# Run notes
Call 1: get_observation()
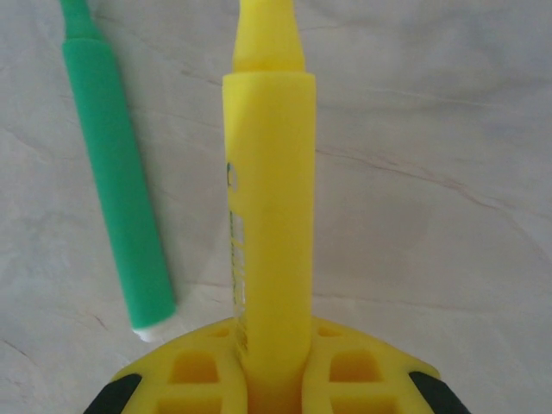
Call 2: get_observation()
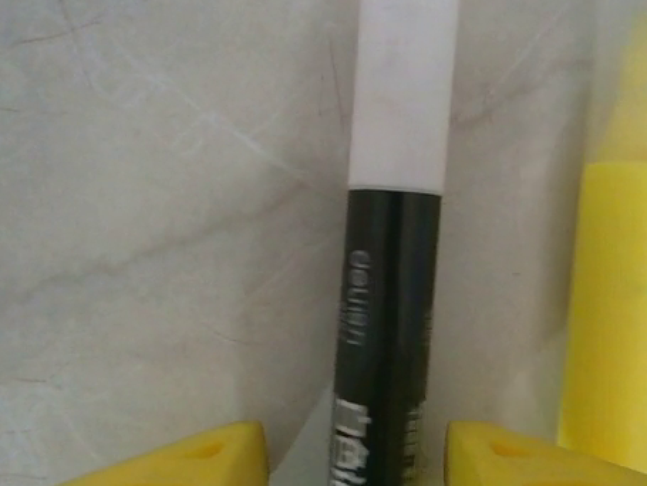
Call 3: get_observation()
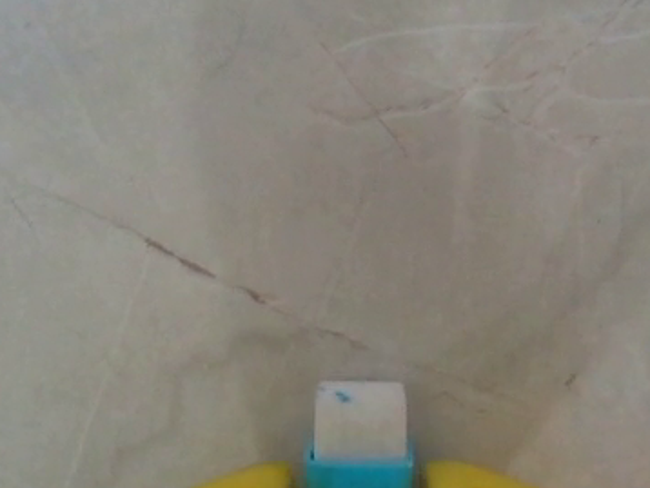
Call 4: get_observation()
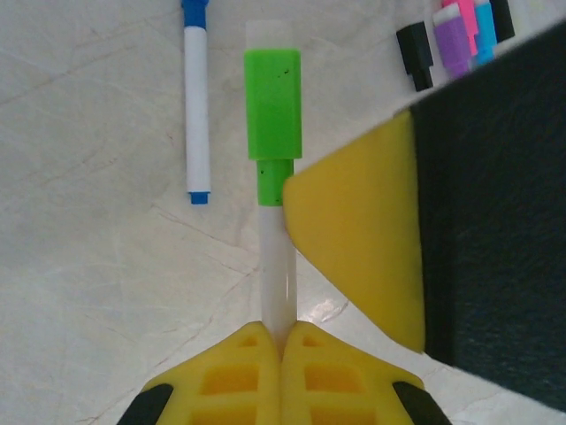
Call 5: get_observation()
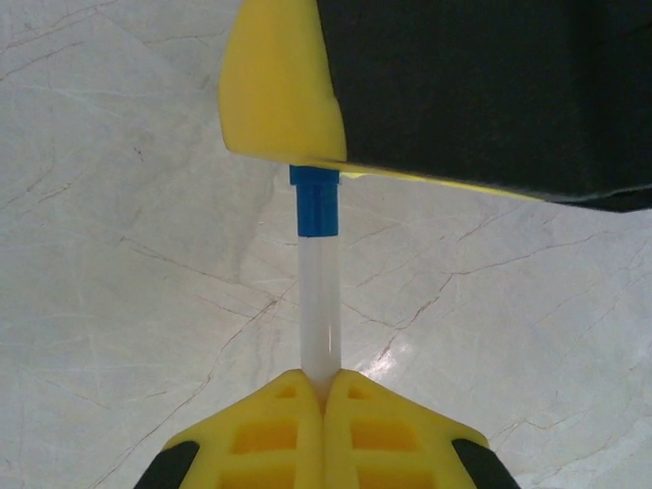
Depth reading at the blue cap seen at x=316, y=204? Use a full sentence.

Looking through the camera, the blue cap seen at x=316, y=204 is about 8.3 cm away.

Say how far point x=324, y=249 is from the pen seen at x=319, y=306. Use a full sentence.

The actual distance between point x=324, y=249 and the pen seen at x=319, y=306 is close to 1.2 cm.

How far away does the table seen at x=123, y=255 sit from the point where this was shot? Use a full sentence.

Looking through the camera, the table seen at x=123, y=255 is about 13.6 cm away.

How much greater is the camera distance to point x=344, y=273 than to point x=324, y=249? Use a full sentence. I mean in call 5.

The difference in camera distance, point x=344, y=273 minus point x=324, y=249, is 7.8 cm.

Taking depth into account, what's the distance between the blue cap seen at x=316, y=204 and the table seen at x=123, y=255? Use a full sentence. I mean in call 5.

The 3D distance between the blue cap seen at x=316, y=204 and the table seen at x=123, y=255 comes to 8.6 cm.

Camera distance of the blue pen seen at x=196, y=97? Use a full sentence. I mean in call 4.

Looking through the camera, the blue pen seen at x=196, y=97 is about 14.4 cm away.

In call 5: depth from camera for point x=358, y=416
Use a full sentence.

Seen from the camera, point x=358, y=416 lies at a depth of 7.0 cm.

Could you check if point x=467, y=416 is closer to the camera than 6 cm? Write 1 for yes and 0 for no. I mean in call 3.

0

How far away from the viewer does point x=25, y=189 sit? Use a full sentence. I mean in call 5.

From where the picture was taken, point x=25, y=189 is about 12.6 cm away.

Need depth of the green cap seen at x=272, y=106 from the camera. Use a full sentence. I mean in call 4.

In camera coordinates, the green cap seen at x=272, y=106 has a depth of 7.7 cm.

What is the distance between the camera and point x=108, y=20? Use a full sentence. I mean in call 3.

Along the camera's viewing axis, point x=108, y=20 is 9.3 cm out.

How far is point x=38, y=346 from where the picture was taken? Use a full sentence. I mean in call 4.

Along the camera's viewing axis, point x=38, y=346 is 13.5 cm out.

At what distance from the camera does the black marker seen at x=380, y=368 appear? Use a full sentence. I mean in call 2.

The black marker seen at x=380, y=368 lies at roughly 7.8 cm from the camera.

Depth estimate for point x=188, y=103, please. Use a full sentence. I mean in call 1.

Point x=188, y=103 sits 11.3 cm from the camera.

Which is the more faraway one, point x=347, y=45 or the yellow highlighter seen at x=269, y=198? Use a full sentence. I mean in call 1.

Measured from the camera, the farther of point x=347, y=45 and the yellow highlighter seen at x=269, y=198 is point x=347, y=45.

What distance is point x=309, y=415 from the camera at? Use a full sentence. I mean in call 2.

Looking through the camera, point x=309, y=415 is about 9.5 cm away.

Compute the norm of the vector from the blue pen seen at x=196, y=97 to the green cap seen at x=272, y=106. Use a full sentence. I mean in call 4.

The blue pen seen at x=196, y=97 and the green cap seen at x=272, y=106 sit about 7.8 cm from each other.

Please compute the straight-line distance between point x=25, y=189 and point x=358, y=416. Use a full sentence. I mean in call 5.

The distance of point x=25, y=189 from point x=358, y=416 is about 12.5 cm.

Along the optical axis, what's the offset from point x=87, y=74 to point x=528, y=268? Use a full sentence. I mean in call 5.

Measured from the camera, point x=528, y=268 sits behind point x=87, y=74 by 6.4 cm.

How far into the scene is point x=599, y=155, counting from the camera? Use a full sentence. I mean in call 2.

The distance from the camera to point x=599, y=155 is 9.4 cm.

